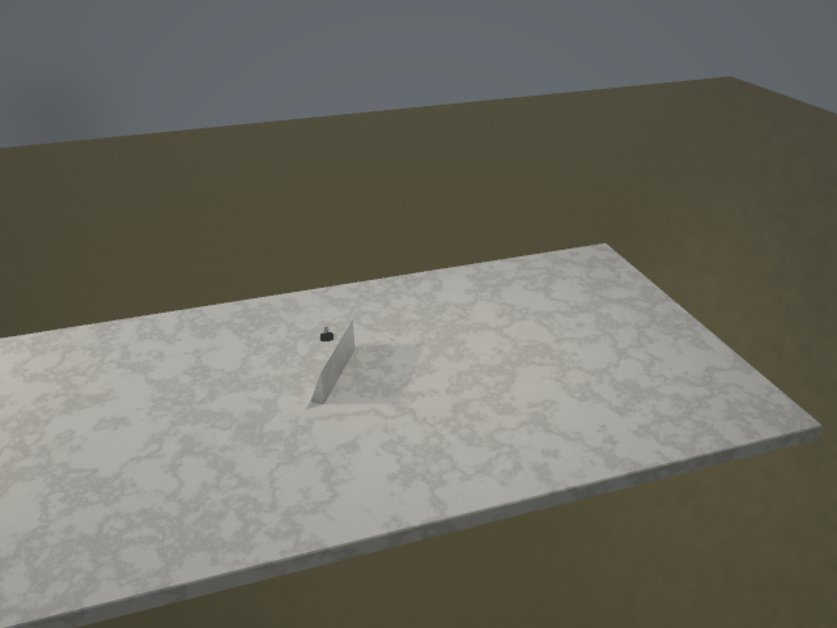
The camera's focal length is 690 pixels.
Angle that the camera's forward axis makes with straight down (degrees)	58
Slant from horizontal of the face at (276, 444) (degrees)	0
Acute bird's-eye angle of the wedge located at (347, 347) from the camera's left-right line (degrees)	76
